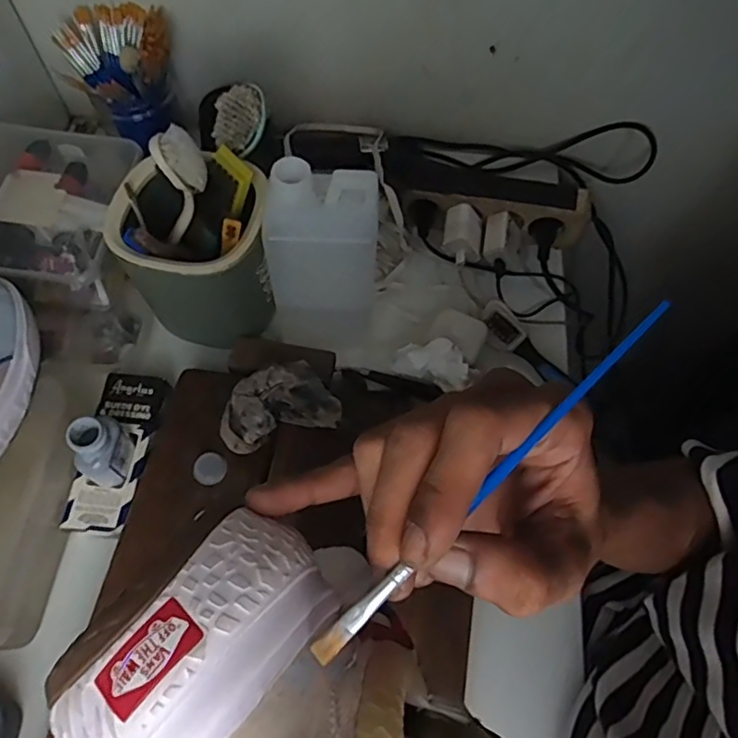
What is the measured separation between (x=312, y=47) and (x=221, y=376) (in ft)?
1.238

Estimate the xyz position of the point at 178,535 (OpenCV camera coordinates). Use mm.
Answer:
(-155, 136, 481)

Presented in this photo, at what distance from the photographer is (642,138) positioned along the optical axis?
2.215 ft

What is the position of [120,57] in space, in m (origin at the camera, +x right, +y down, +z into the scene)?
(-0.259, -0.324, 0.615)

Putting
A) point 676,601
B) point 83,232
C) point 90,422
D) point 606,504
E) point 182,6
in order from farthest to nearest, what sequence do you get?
1. point 182,6
2. point 83,232
3. point 90,422
4. point 676,601
5. point 606,504

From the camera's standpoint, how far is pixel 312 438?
507 millimetres

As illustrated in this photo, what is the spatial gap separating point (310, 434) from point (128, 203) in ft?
0.797

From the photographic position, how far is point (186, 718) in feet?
0.537

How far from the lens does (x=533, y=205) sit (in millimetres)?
610

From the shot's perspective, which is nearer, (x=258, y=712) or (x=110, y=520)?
(x=258, y=712)

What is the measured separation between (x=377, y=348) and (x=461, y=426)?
0.407m

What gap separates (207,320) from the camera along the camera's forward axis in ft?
1.831

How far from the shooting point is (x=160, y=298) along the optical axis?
53.9cm

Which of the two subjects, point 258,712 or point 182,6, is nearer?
point 258,712

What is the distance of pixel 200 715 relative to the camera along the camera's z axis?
0.164m

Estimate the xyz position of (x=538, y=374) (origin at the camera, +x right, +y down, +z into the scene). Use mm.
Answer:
(166, 5, 580)

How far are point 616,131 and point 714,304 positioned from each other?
1.494ft

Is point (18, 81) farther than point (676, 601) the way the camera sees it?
Yes

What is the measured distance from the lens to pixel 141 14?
0.607m

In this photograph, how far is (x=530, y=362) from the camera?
584mm

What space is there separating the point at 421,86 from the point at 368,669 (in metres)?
0.642

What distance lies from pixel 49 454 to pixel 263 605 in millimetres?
394

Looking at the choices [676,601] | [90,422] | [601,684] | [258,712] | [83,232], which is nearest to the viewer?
[258,712]
